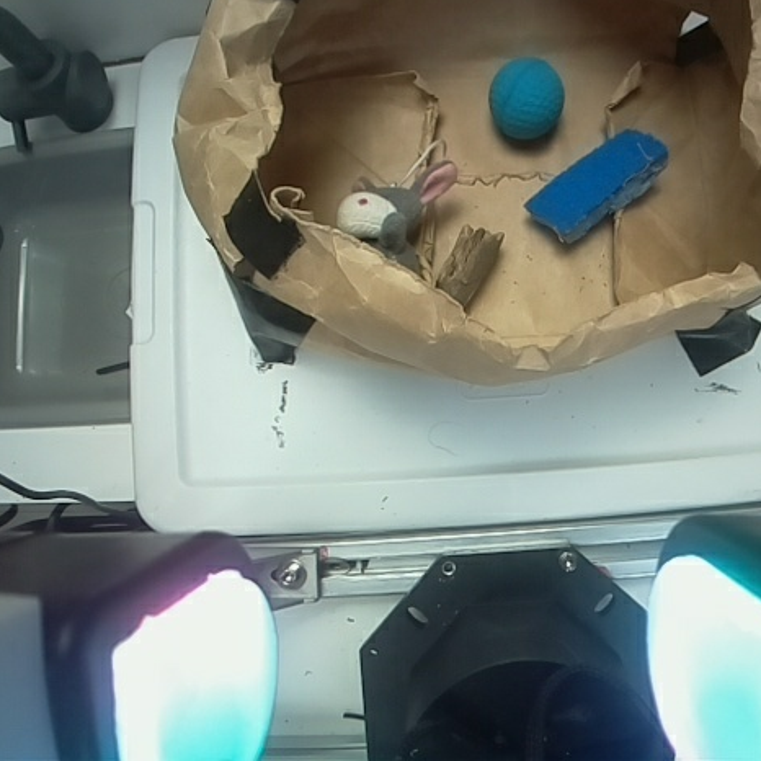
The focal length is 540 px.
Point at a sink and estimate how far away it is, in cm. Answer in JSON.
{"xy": [26, 286], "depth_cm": 32.0}
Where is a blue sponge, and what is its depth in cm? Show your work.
Position in the image: (600, 182)
Opposite edges: (543, 225), (662, 142)
Apparent size = sqrt((662 - 543)**2 + (225 - 142)**2) = 145 px
True size ~ 7.2 cm
Distance = focal length * true size / apparent size = 540 * 7.2 / 145 = 26.8 cm
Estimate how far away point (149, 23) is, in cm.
30.6
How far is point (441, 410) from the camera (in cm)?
29.1
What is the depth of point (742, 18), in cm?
20.2
